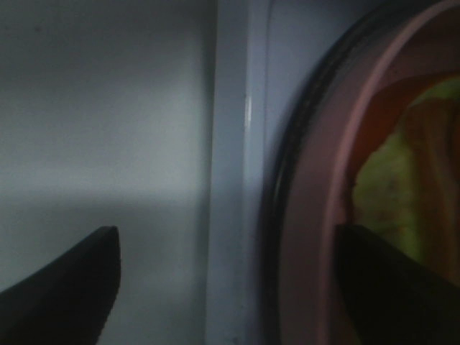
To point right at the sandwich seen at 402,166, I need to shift 6cm to the right and 2cm up.
